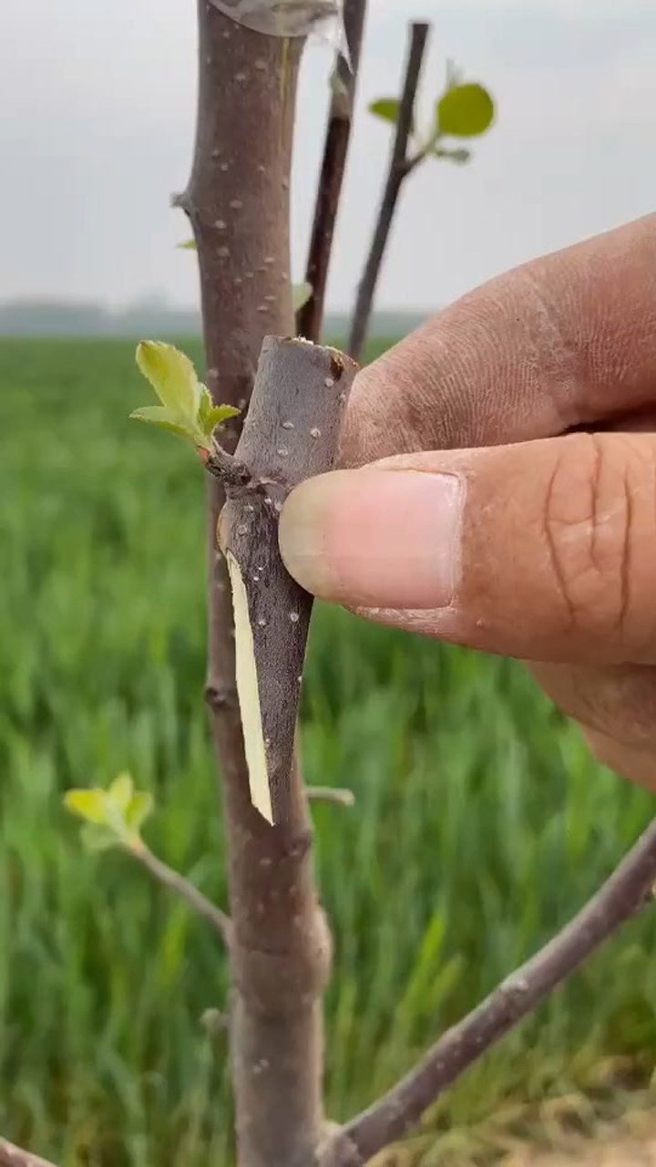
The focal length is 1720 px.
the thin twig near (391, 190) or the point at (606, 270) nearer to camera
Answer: The thin twig near (391, 190)
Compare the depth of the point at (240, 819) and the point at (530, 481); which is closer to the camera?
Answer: The point at (530, 481)
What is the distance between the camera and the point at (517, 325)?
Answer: 25.7 cm
